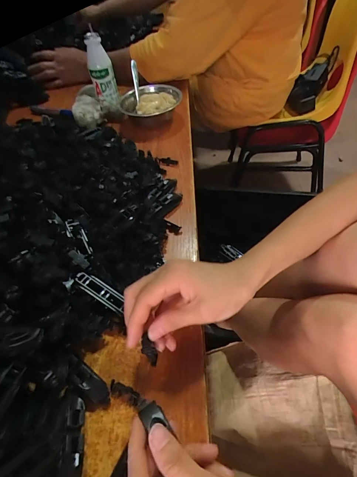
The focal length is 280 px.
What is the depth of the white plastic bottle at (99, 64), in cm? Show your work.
Opposite edges: (89, 24), (109, 103)
Real size ≈ 17.0 cm
Size in pixels = √((109 − 89)² + (103 − 24)²) = 81 px
Depth = focal length × real size / size in pixels = 280 × 17.0 / 81 = 58.8 cm
